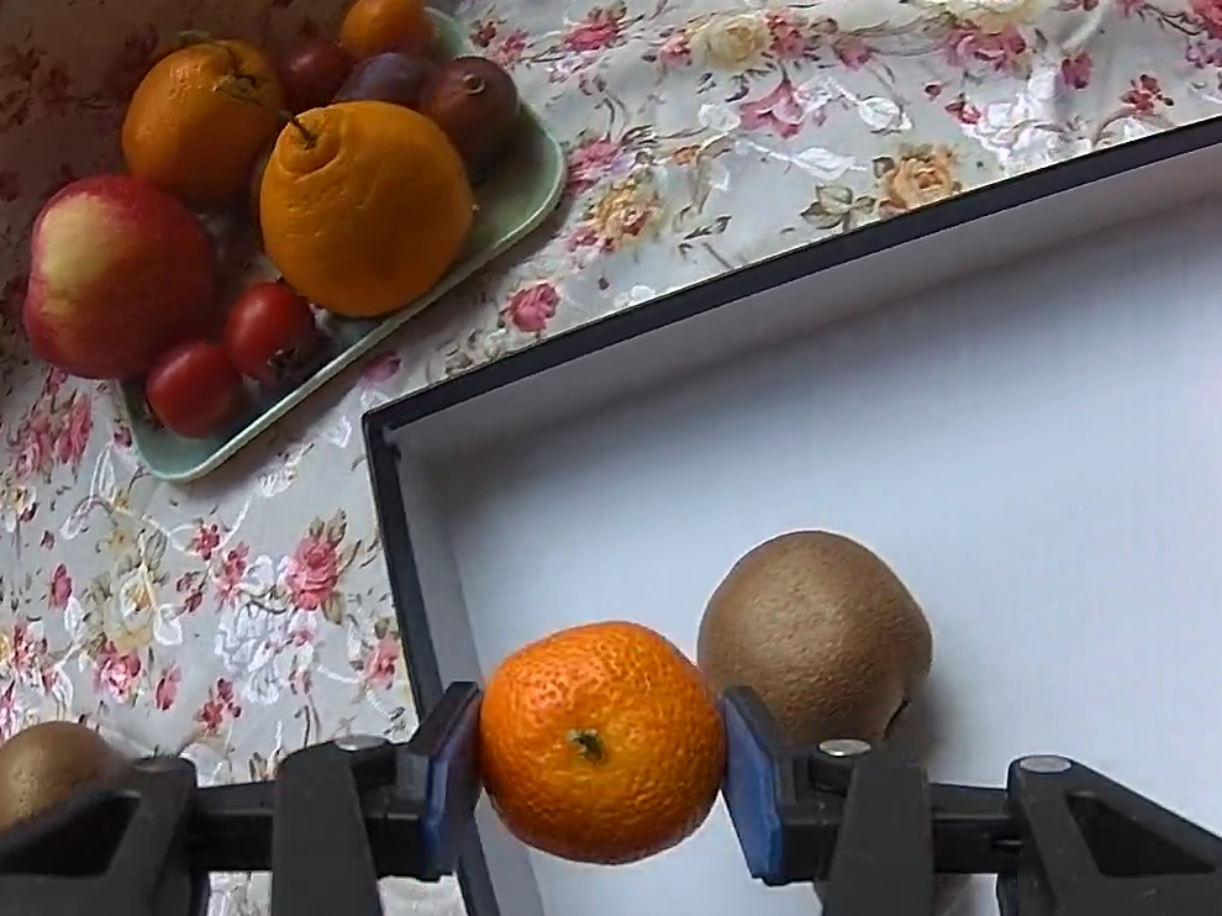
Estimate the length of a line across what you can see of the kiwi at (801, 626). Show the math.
Actual span ≈ 5.0 cm
Endpoints: (728, 574), (909, 704)
Span in the image = sqrt((909 - 728)^2 + (704 - 574)^2) = 223 px
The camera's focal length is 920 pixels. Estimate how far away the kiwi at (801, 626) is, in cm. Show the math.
Depth = focal length * actual span / span in the image = 920 * 5.0 / 223 = 20.6 cm
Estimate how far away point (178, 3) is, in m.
0.30
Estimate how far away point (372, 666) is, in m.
0.26
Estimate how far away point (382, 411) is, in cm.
23.7
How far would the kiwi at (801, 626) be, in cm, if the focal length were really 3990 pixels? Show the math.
Depth = focal length * actual span / span in the image = 3990 * 5.0 / 223 = 89.5 cm
